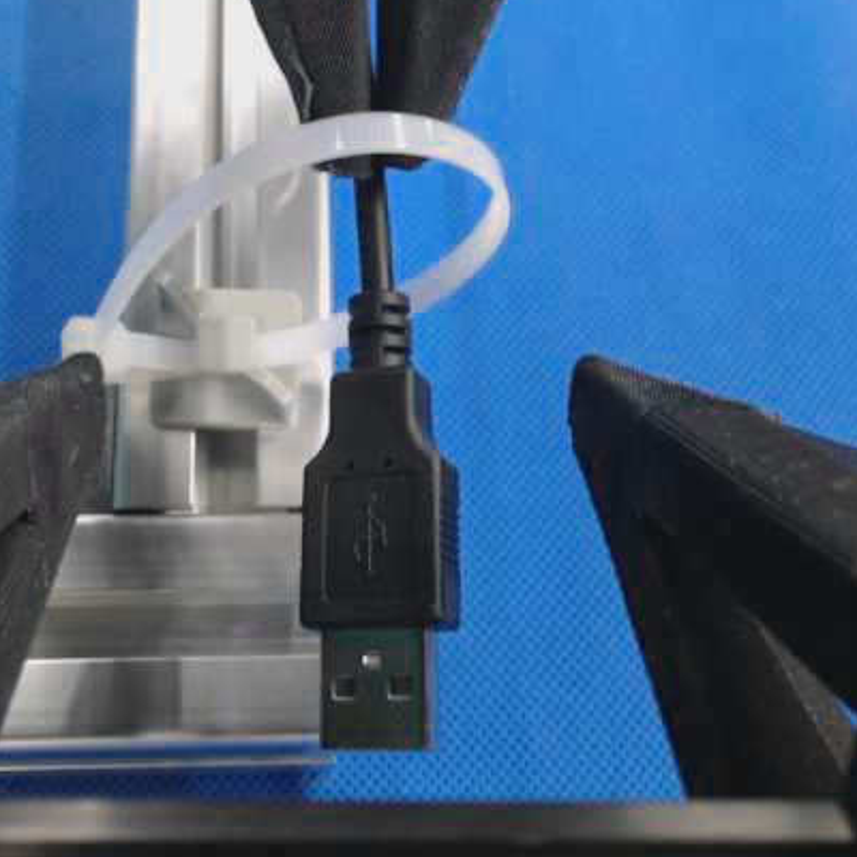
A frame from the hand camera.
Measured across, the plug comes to 0.016 m.
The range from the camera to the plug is 0.140 m.
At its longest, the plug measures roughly 0.039 m.
